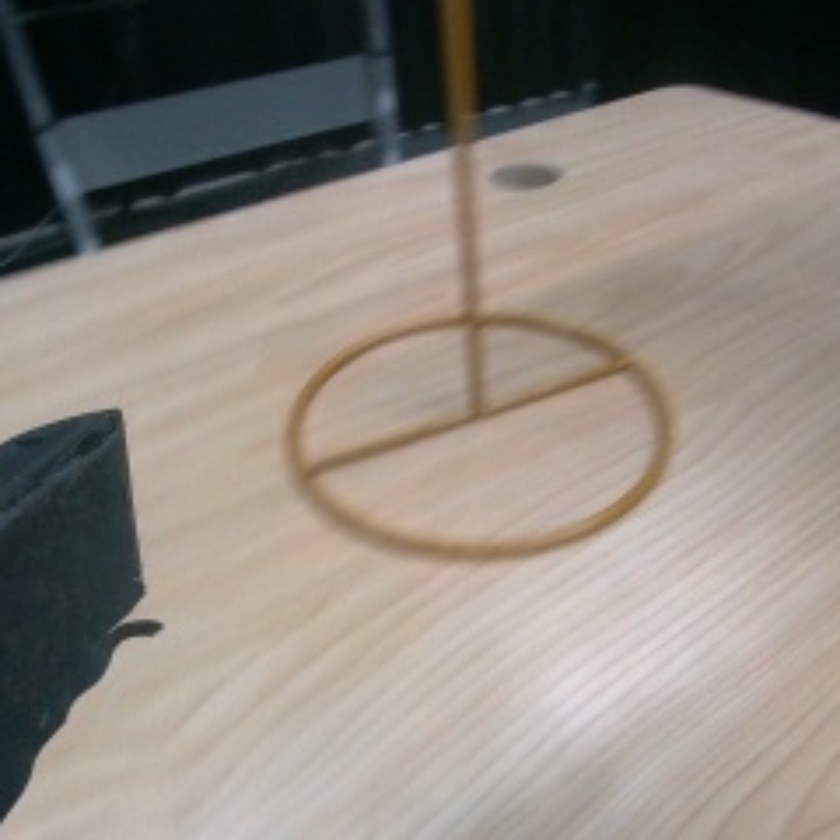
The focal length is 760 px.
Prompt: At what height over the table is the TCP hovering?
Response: Approximately 123 mm.

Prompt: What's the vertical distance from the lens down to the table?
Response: Approximately 199 mm.

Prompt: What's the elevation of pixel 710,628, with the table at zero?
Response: Approximately 0 mm.

